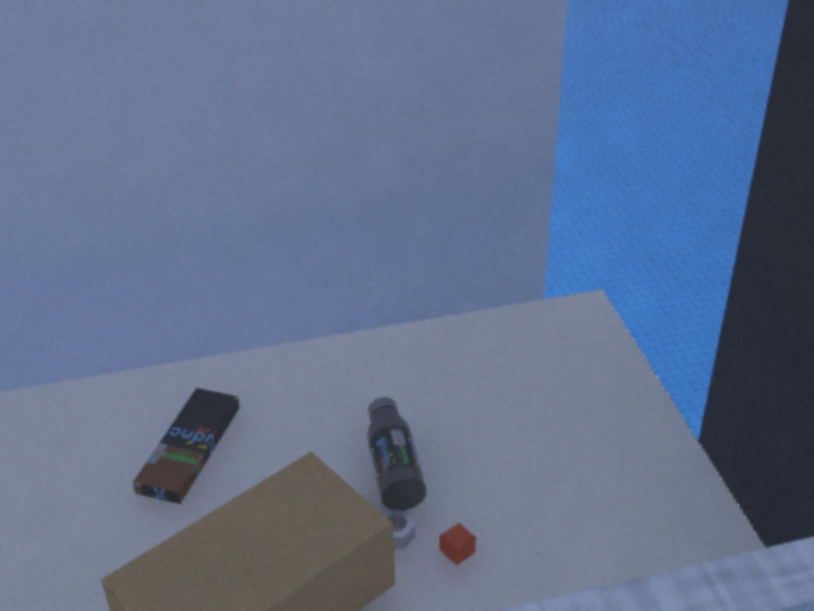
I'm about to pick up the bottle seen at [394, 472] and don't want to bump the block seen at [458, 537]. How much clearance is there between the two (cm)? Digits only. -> 4.9
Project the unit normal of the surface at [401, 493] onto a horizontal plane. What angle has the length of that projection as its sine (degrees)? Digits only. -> 90
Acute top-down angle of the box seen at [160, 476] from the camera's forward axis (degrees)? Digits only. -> 18
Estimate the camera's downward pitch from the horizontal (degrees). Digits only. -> 38
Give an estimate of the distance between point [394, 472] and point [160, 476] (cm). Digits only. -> 22.8
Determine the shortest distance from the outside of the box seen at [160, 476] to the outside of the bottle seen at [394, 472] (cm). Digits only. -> 13.9
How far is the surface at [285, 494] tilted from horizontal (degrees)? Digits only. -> 0
